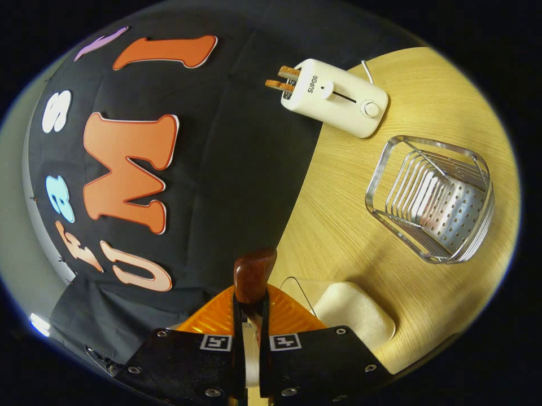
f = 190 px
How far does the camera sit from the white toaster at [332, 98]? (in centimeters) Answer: 22.5 cm
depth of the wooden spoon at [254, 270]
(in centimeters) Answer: 9.9 cm
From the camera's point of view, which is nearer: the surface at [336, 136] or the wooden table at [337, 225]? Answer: The wooden table at [337, 225]
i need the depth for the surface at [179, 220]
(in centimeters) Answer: 47.8 cm
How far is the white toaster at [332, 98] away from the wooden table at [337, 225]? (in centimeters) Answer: 25.7 cm
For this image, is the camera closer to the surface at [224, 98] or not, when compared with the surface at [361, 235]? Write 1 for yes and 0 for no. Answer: 0
